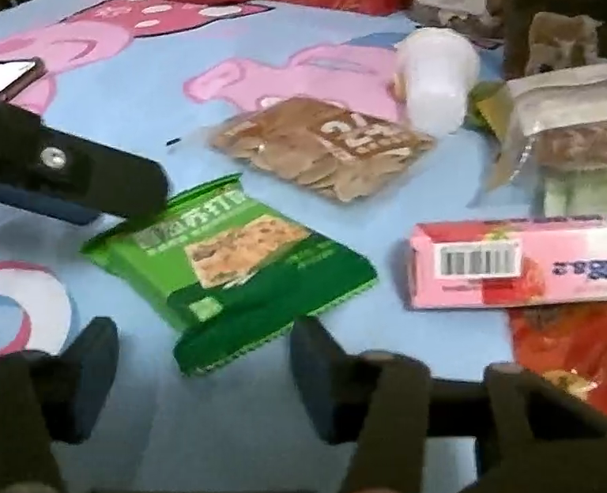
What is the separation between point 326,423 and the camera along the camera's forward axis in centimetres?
10.4

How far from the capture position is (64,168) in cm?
12.7

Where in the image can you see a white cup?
(435, 75)

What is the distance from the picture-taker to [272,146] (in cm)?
26.1

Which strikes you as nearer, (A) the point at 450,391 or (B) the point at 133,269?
(A) the point at 450,391

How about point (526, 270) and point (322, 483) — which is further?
point (526, 270)

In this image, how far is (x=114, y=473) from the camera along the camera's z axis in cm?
14.3

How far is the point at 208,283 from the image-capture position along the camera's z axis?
187mm

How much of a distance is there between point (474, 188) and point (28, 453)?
0.713 feet

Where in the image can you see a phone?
(5, 75)

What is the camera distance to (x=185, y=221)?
0.694 feet

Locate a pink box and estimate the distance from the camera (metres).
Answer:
[578,261], 0.169 metres

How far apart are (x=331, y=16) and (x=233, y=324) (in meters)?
0.363

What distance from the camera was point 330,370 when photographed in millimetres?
106

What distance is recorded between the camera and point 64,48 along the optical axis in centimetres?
42.6

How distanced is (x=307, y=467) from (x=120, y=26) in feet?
1.430

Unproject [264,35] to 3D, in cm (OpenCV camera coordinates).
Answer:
(-2.6, -15.7, 42.0)

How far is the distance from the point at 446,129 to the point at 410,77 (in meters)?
0.032

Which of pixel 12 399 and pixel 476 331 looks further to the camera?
pixel 476 331

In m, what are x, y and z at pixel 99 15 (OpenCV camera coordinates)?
(-0.191, -0.222, 0.512)
